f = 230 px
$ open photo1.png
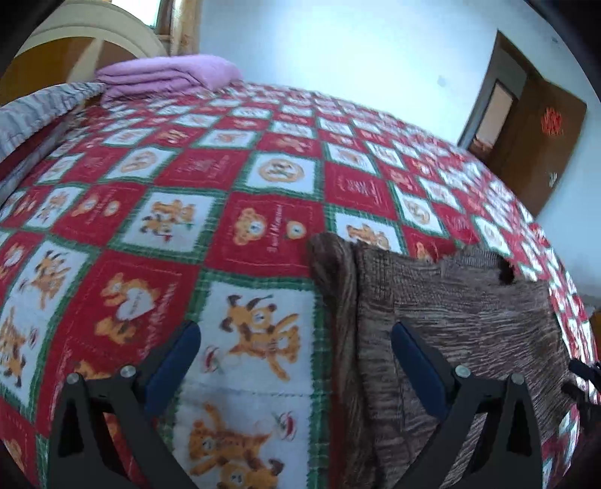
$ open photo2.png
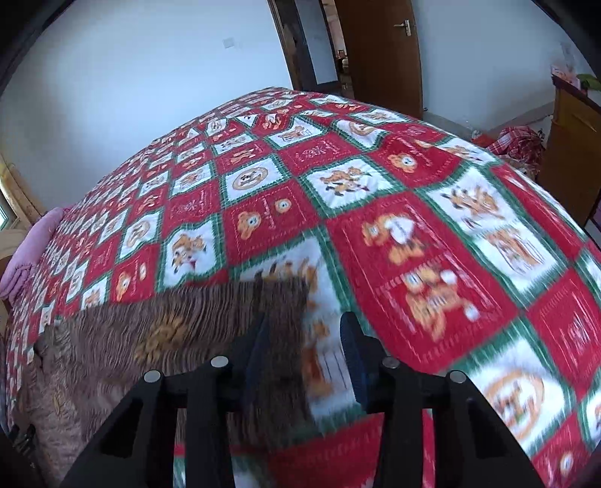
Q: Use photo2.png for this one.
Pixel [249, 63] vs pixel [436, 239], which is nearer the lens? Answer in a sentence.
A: Between pixel [436, 239] and pixel [249, 63], the nearer to the camera turns out to be pixel [436, 239].
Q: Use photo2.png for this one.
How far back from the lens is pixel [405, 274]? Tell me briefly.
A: By my estimate, pixel [405, 274] is 15.0 centimeters from the camera.
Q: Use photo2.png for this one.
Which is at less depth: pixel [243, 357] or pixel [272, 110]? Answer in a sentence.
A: Between pixel [243, 357] and pixel [272, 110], the lens is nearest to pixel [243, 357].
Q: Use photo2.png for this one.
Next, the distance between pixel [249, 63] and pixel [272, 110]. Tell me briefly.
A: distance from pixel [249, 63] to pixel [272, 110] is roughly 161.6 centimeters
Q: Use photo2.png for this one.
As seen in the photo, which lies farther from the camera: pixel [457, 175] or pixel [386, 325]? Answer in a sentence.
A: From the camera's viewpoint, the farther of pixel [457, 175] and pixel [386, 325] is pixel [457, 175].
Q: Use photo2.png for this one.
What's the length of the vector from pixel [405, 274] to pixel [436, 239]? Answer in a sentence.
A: A straight line from pixel [405, 274] to pixel [436, 239] would be 4.4 centimeters long.
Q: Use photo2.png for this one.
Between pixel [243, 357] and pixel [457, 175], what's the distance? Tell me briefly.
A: The straight-line distance between pixel [243, 357] and pixel [457, 175] is 25.1 centimeters.
